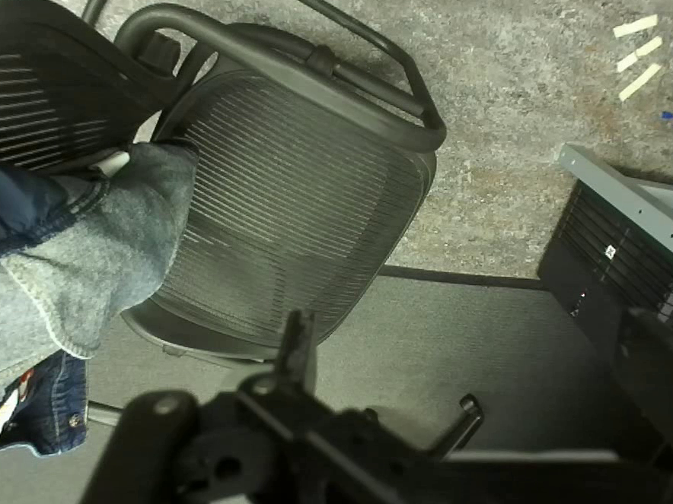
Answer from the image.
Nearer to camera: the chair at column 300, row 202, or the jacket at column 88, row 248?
the jacket
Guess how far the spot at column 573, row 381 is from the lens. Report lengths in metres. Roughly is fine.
around 1.86 m
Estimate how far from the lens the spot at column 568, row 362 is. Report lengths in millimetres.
around 1818 mm
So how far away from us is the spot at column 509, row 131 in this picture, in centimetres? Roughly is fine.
around 138 cm
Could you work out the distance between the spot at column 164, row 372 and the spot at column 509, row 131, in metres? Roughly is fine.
around 1.17 m
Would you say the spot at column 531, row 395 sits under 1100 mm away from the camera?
no
